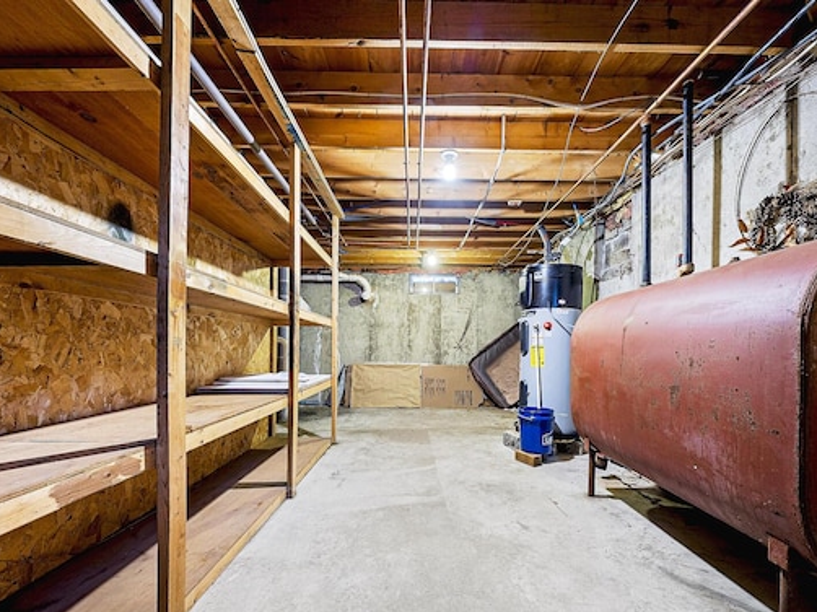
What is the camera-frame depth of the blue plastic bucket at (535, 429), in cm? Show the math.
Opposite edges: (536, 407), (536, 455)
Physical size across the line of sight ≈ 36.1 cm
Size in the image = 455 - 407 = 48 px
Focal length ≈ 370 px
Depth = focal length · physical size / size in the image = 370 · 36.1 / 48 = 278.3 cm
